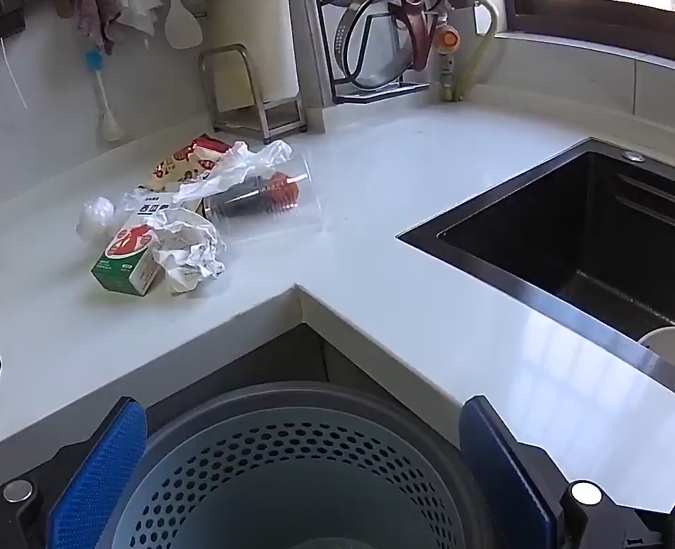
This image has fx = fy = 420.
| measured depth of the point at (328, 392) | 299 millimeters |
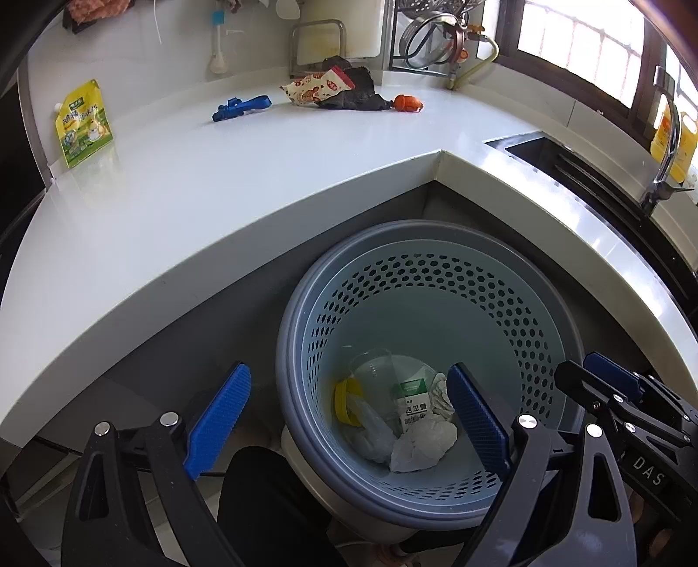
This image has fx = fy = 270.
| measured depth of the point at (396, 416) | 357 millimeters |
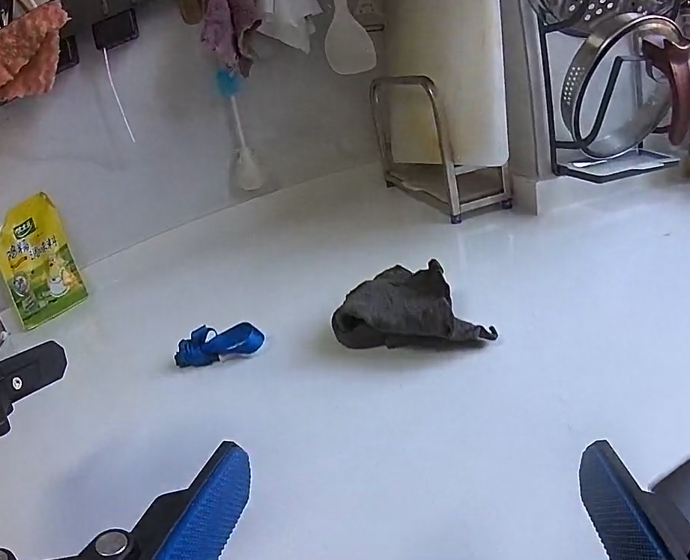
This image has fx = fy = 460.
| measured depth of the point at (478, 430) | 240 millimeters |
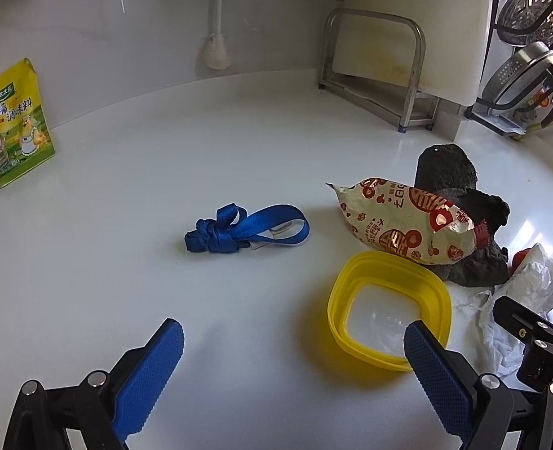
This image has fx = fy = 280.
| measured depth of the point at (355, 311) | 153 millimeters |
